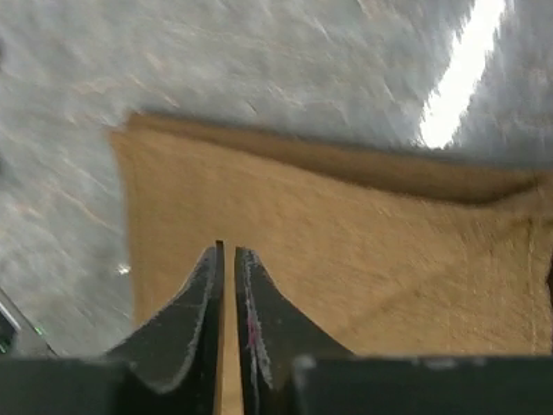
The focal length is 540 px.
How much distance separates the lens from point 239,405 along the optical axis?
1.092 feet

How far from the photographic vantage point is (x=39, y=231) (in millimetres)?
443

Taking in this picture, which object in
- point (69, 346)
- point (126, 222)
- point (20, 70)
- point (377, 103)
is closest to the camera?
point (377, 103)

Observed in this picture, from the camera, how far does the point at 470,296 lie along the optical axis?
0.211 m

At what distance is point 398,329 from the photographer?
23.7 cm

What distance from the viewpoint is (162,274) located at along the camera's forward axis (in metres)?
0.324

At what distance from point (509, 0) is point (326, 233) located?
0.381 feet

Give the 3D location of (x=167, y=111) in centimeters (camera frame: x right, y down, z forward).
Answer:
(-6.2, -5.4, 29.9)

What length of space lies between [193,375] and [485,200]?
5.85 inches

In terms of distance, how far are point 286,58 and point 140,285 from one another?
177mm

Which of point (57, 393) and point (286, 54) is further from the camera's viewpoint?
point (286, 54)

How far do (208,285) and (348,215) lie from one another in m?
0.128

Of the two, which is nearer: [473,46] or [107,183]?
[473,46]

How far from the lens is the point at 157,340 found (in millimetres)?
85

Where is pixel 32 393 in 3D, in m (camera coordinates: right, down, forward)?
(-0.015, 0.011, 0.033)

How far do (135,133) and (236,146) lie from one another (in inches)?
2.63

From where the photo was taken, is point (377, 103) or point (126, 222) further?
point (126, 222)

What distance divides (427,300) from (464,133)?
0.221 feet

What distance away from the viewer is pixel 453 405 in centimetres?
3.4

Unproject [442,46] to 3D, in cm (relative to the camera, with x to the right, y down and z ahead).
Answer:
(6.0, -5.8, 19.7)

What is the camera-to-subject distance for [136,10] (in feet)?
0.954

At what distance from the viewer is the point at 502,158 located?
7.73 inches

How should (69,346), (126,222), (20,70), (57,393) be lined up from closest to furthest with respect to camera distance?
1. (57,393)
2. (126,222)
3. (20,70)
4. (69,346)
